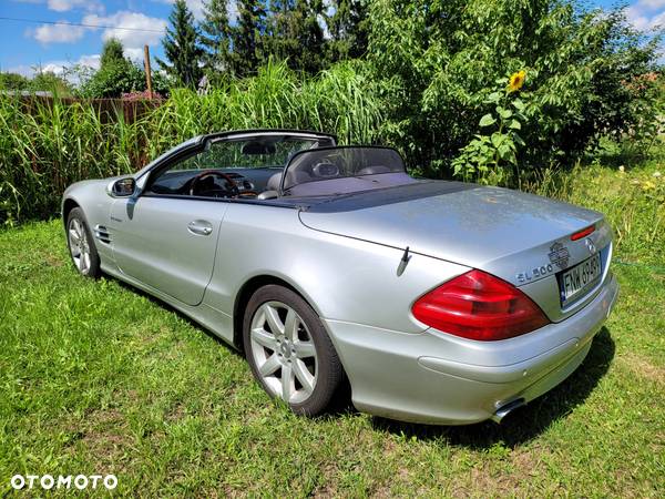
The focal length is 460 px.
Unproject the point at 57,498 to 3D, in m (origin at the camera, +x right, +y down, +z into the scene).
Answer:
(-1.07, 0.96, 1.80)

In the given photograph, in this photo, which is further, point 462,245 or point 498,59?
point 498,59

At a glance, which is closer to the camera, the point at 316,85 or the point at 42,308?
the point at 42,308

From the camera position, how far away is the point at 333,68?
750 cm

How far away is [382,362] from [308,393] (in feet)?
1.72

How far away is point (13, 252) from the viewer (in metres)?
4.89

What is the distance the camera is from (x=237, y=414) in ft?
7.50

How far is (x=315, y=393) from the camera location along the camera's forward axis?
2098 mm

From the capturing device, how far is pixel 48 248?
502 cm

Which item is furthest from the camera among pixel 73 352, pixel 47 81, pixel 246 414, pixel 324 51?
pixel 324 51

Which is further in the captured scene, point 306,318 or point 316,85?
point 316,85

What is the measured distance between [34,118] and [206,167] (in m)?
4.55

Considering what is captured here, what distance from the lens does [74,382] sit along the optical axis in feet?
8.27

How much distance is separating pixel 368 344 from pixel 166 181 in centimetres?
221

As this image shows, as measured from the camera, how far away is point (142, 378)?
2.57m

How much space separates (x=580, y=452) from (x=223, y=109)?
607 cm

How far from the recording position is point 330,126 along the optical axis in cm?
689

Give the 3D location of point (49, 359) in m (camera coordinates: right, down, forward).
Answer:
(-1.64, 0.64, 2.69)

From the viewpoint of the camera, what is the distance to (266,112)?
21.5ft

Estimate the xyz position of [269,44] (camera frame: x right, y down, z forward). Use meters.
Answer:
(-4.30, -14.03, 31.91)

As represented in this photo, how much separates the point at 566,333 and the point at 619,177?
5156mm

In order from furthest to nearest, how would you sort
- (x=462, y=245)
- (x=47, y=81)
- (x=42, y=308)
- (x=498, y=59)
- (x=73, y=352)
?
1. (x=47, y=81)
2. (x=498, y=59)
3. (x=42, y=308)
4. (x=73, y=352)
5. (x=462, y=245)

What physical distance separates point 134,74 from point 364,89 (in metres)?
30.2
